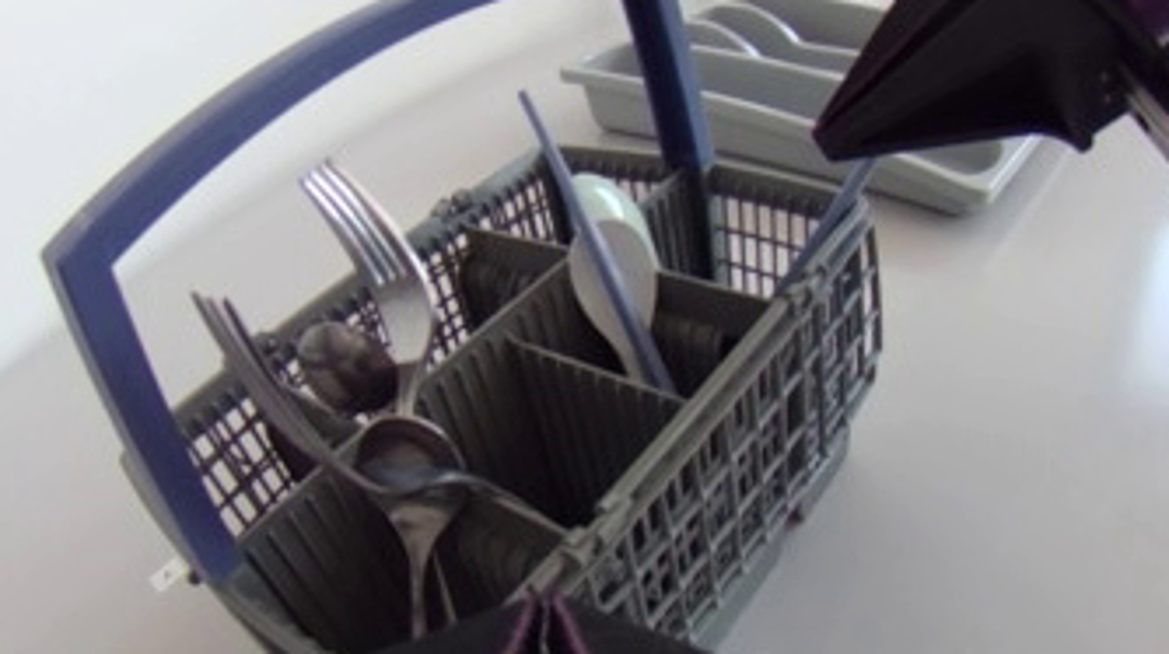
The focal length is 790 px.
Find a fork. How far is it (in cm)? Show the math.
Position in the image: (358, 222)
Opposite edges: (337, 168), (422, 367)
Apparent size = √((422 - 337)² + (367 - 168)²) = 216 px
True size ≈ 5.9 cm
Distance = focal length × true size / apparent size = 790 × 5.9 / 216 = 21.6 cm
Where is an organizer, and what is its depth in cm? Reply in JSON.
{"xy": [663, 480], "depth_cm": 17.9}
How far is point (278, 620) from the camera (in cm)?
17.6
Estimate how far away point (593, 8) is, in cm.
95.9
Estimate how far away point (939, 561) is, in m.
0.270
